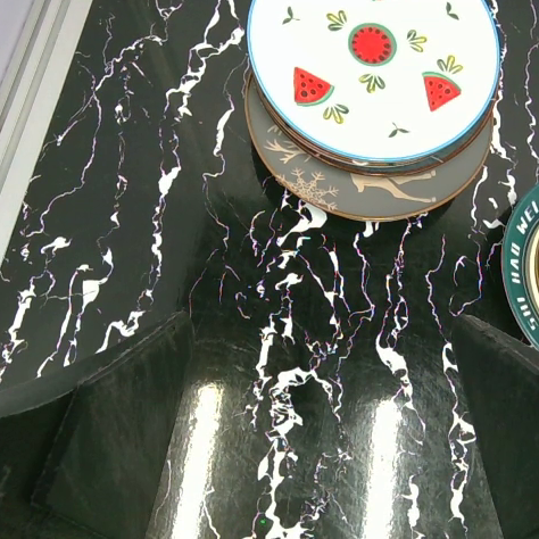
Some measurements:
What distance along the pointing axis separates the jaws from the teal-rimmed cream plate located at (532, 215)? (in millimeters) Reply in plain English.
Only counting the approach direction, the teal-rimmed cream plate located at (532, 215) is forward of the fingertip plane by 201 millimeters.

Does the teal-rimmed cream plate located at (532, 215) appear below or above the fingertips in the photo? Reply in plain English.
In the photo, the teal-rimmed cream plate located at (532, 215) is above the fingertips.

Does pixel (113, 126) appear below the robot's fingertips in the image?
No.

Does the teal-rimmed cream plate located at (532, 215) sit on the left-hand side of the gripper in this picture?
no

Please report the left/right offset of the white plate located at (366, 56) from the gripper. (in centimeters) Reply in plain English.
The side offset from the fingertips to the white plate located at (366, 56) works out to 2.9 centimeters to the right.

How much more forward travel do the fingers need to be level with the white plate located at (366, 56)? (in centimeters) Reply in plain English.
The along-axis distance from the fingertips to the white plate located at (366, 56) works out to 28.8 centimeters.

